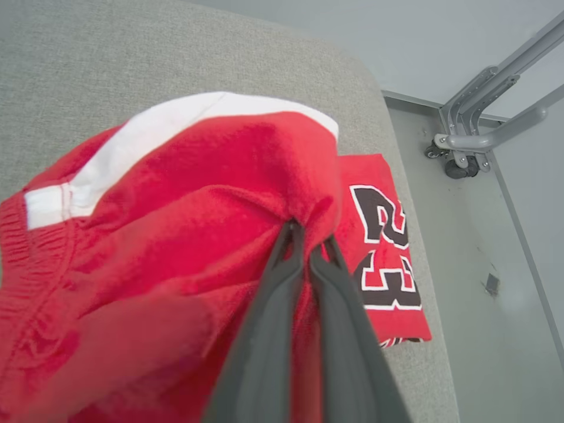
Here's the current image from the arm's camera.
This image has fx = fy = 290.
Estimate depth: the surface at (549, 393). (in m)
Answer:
0.600
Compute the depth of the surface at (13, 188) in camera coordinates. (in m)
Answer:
0.165
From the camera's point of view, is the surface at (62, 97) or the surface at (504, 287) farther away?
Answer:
surface at (504, 287)
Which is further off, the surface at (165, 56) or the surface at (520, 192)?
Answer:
surface at (520, 192)
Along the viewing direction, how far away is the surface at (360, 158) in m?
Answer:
0.218
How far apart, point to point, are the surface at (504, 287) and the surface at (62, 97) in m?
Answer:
0.930
